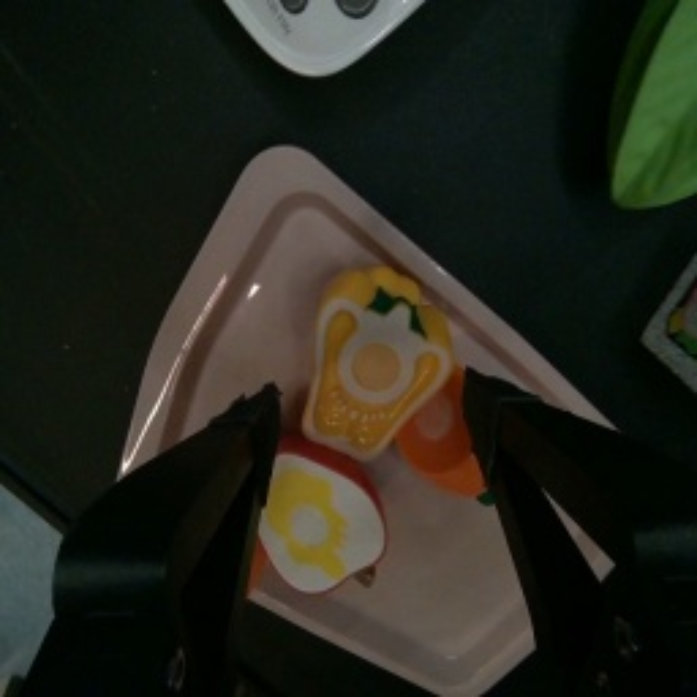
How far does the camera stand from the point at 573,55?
0.173m

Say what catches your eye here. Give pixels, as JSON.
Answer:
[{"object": "pink tray", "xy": [246, 246]}]

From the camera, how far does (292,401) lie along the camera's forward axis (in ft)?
0.732

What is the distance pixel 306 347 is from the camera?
8.47 inches

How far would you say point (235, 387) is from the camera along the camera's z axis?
0.225 m
